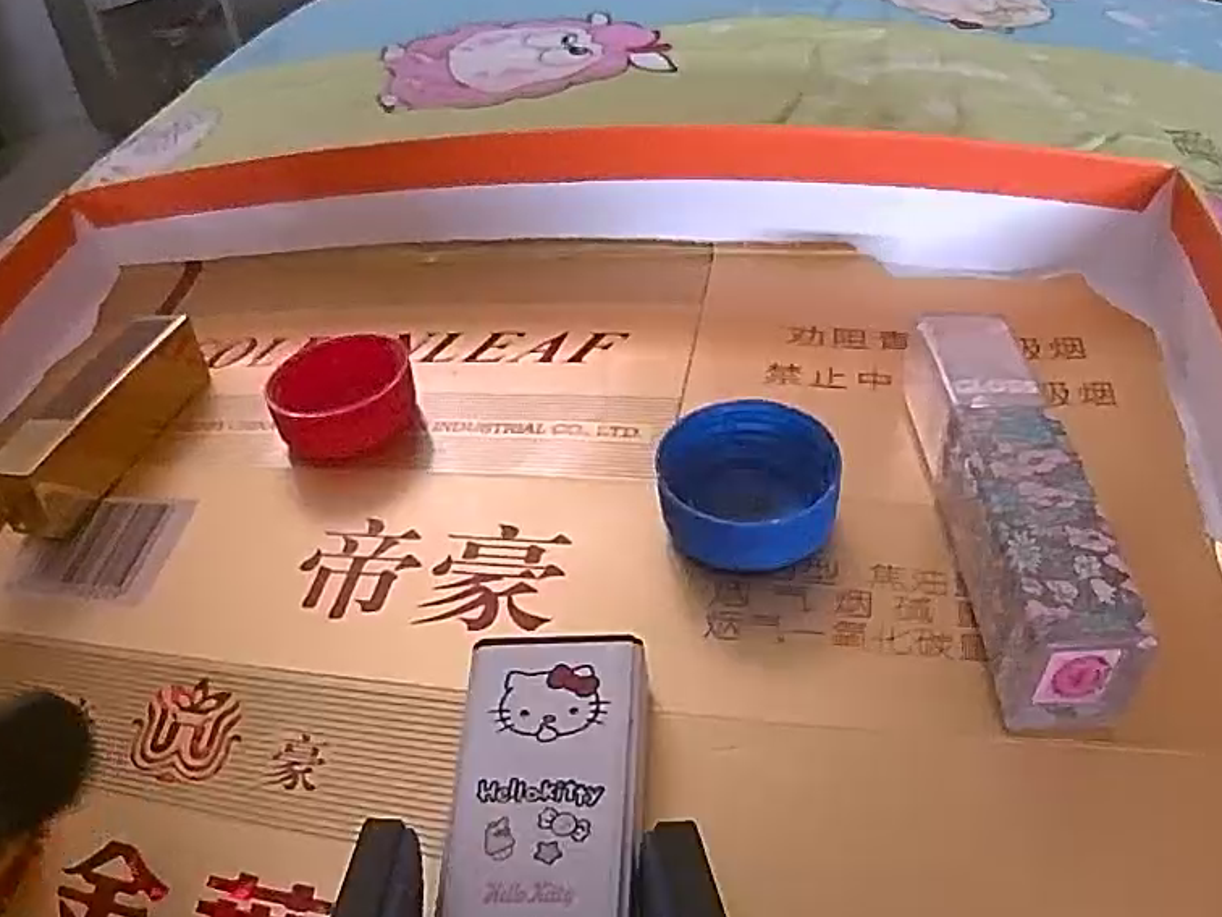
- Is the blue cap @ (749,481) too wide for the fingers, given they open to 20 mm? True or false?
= True.
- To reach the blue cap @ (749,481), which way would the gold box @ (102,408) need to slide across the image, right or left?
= right
